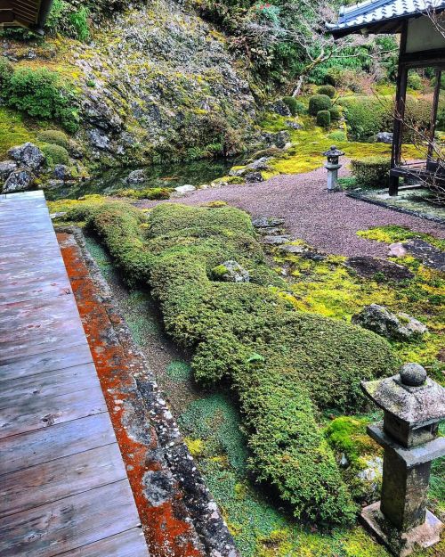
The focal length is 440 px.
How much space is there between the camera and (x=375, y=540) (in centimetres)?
258

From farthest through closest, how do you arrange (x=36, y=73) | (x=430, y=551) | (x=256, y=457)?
1. (x=36, y=73)
2. (x=256, y=457)
3. (x=430, y=551)

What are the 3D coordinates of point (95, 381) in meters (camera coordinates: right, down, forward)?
(-0.66, 0.53, 2.28)

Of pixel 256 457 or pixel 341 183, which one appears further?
pixel 341 183

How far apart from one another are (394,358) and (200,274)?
98.3 inches

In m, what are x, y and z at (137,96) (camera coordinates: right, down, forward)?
(-3.46, -7.39, 17.94)

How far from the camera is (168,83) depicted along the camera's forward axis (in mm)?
18812

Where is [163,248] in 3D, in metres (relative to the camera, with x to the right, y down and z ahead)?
(-0.88, -0.45, 6.57)

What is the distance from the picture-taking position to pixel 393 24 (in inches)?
364

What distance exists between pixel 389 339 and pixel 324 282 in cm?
167

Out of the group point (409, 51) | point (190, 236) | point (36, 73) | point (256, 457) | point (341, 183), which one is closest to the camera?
point (256, 457)

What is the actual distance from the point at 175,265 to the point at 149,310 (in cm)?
74

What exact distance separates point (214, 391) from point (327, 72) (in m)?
25.7

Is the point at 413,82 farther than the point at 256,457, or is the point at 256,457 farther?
the point at 413,82

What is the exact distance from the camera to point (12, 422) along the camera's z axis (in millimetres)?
2008

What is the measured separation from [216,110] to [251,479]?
61.0 feet

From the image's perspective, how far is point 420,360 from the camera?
4.27 meters

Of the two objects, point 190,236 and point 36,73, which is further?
point 36,73

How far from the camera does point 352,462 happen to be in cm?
307

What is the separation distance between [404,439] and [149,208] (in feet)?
29.4

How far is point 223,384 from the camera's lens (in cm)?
392

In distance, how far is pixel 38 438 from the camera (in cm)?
192

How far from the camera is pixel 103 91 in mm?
17047
